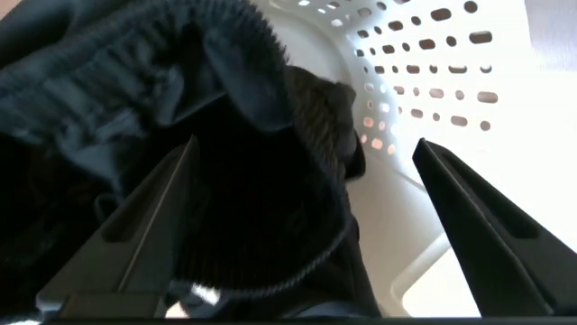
In this picture, how far from the camera is pixel <287, 311>? Reply in plain English.
Along the camera's viewing axis, pixel <287, 311> is 22.5 cm out.
In this picture, how far from the camera is pixel <306, 301>? Reply in plain English.
Along the camera's viewing axis, pixel <306, 301> is 22.8 cm out.
In this picture, how far from the camera is pixel <252, 307>? Reply in plain English.
Along the camera's viewing axis, pixel <252, 307> is 22.5 cm out.
In this picture, how far from the camera is pixel <273, 302>? Reply in plain English.
Along the camera's viewing axis, pixel <273, 302> is 22.8 cm out.
